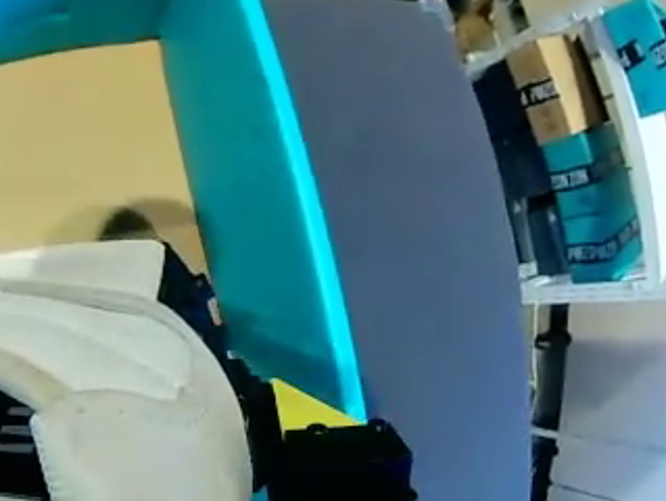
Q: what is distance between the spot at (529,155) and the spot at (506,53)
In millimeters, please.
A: 317
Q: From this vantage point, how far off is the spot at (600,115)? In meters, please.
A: 1.106
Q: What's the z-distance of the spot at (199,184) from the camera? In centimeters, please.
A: 25.5
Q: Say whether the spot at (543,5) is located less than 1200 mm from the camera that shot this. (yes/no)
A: no
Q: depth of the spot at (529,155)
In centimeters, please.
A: 125.7
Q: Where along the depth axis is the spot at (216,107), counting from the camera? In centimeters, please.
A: 20.4
